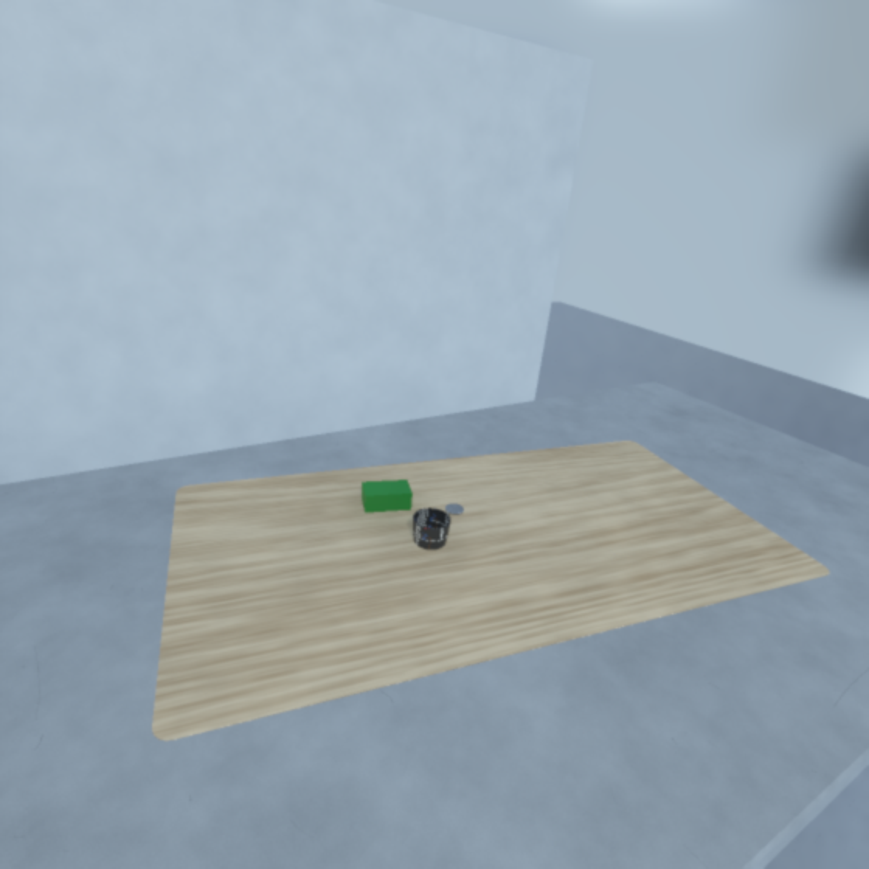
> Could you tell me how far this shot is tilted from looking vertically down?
65 degrees
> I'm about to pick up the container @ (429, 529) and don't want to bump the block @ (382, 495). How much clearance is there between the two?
3 cm
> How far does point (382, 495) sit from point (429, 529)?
7 cm
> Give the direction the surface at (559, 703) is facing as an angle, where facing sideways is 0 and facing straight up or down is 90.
90 degrees
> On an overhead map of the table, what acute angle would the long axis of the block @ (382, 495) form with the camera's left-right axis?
14 degrees
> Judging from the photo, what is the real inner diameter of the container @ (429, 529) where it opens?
3 cm
